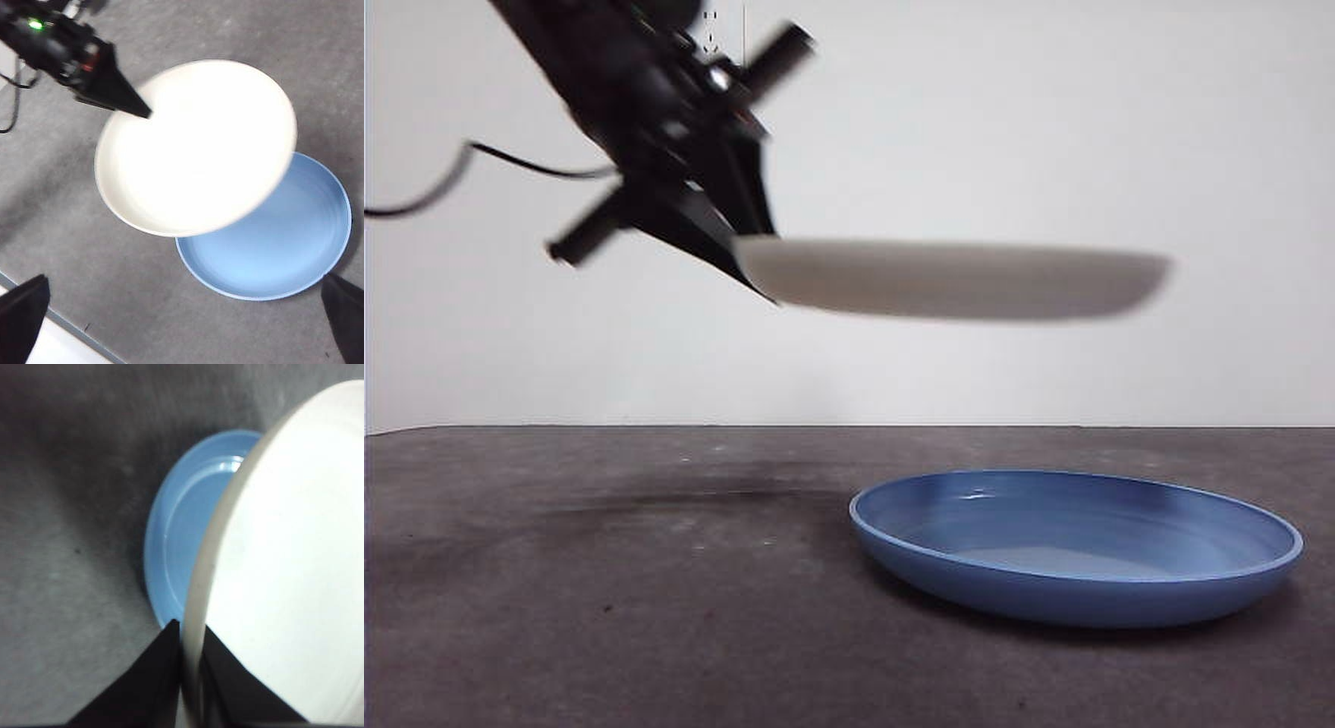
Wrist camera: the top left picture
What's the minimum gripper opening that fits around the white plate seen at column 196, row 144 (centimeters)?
roughly 19 centimetres
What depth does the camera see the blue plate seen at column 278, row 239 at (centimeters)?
roughly 43 centimetres
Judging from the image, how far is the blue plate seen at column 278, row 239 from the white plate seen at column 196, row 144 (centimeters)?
roughly 15 centimetres
